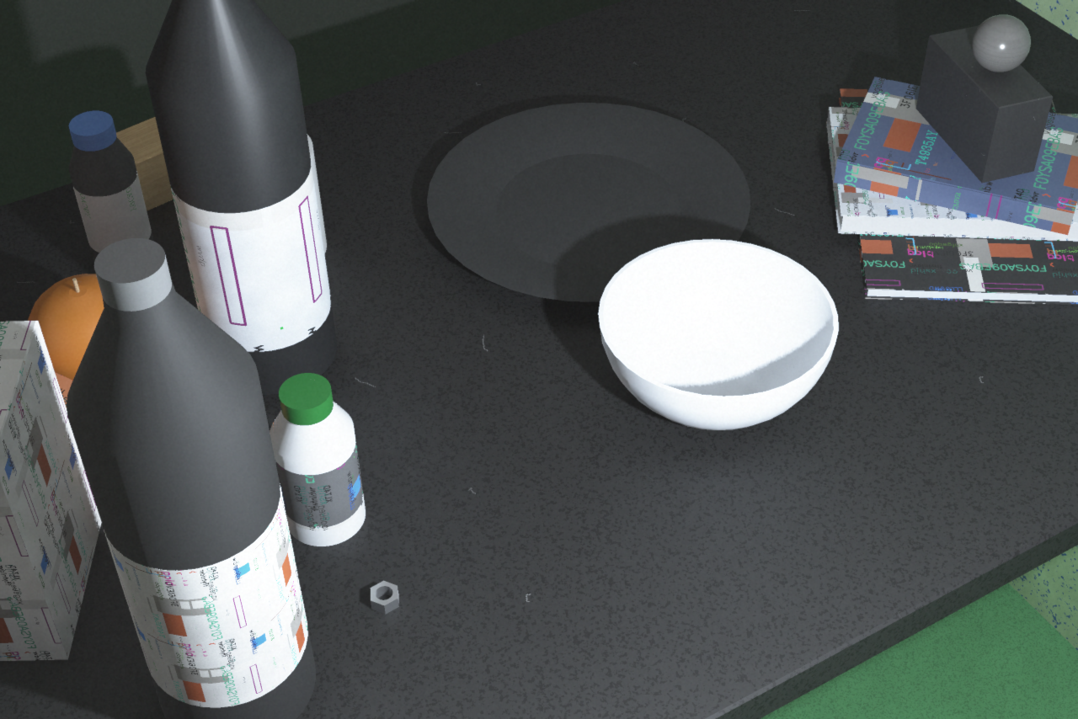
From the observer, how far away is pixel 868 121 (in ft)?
3.876

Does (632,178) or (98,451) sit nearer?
(98,451)

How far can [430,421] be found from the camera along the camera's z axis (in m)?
1.026

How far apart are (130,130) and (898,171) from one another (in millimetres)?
579

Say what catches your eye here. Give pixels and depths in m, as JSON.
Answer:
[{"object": "bottle", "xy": [105, 183], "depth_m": 1.088}, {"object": "box", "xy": [982, 108], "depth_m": 1.099}]

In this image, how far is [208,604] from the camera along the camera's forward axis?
761 mm

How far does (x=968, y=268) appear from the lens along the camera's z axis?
1.114 m

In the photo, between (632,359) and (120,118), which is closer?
(632,359)

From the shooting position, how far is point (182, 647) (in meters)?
0.786

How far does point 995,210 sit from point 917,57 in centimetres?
25.6

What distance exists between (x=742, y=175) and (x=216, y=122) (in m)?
0.449

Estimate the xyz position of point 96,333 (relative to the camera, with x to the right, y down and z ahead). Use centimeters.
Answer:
(-19.5, -1.1, 68.7)

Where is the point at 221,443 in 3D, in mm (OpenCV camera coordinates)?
(-143, 38, 699)

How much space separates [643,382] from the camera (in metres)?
0.964

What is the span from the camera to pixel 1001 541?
945mm

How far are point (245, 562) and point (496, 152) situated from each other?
0.544 m

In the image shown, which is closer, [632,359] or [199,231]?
[199,231]

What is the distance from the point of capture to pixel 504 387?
104.8 cm
